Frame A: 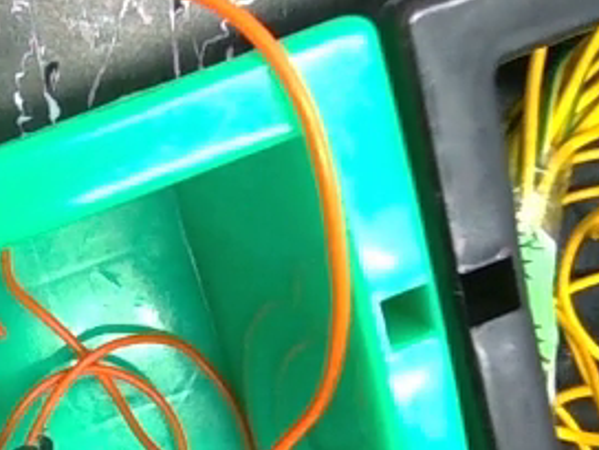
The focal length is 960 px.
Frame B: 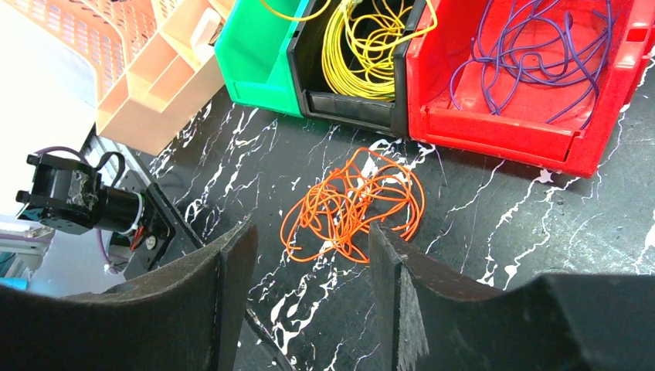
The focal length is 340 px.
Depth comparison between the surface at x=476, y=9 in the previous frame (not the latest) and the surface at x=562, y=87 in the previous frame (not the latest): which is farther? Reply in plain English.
Of the surface at x=476, y=9 in the previous frame (not the latest) and the surface at x=562, y=87 in the previous frame (not the latest), the more remote from the camera is the surface at x=562, y=87 in the previous frame (not the latest).
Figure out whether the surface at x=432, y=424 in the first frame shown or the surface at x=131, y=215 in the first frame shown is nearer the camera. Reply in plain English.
In the comparison between the surface at x=131, y=215 in the first frame shown and the surface at x=432, y=424 in the first frame shown, the closer to the camera is the surface at x=432, y=424 in the first frame shown.
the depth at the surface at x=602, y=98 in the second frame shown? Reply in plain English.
The distance between the lens and the surface at x=602, y=98 in the second frame shown is 0.168 m.
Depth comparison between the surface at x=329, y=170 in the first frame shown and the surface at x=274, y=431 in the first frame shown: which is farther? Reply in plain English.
Of the surface at x=329, y=170 in the first frame shown and the surface at x=274, y=431 in the first frame shown, the more remote from the camera is the surface at x=274, y=431 in the first frame shown.
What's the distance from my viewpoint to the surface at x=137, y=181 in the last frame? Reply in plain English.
The range from the camera to the surface at x=137, y=181 in the last frame is 0.539 m.
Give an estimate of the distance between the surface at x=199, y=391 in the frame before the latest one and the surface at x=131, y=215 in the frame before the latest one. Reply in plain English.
Taking depth into account, the surface at x=199, y=391 in the frame before the latest one and the surface at x=131, y=215 in the frame before the latest one are 0.039 m apart.
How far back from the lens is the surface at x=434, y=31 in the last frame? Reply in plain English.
The surface at x=434, y=31 in the last frame has a depth from the camera of 0.227 m.
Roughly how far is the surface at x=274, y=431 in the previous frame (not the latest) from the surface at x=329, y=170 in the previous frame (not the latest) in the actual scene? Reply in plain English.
As the crow flies, the surface at x=274, y=431 in the previous frame (not the latest) to the surface at x=329, y=170 in the previous frame (not the latest) is 0.075 m.
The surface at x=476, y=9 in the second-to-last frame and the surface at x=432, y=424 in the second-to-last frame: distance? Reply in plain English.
The surface at x=432, y=424 in the second-to-last frame lies at a distance from the surface at x=476, y=9 in the second-to-last frame of about 0.048 m.
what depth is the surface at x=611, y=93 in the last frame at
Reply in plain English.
The range from the camera to the surface at x=611, y=93 in the last frame is 0.165 m.
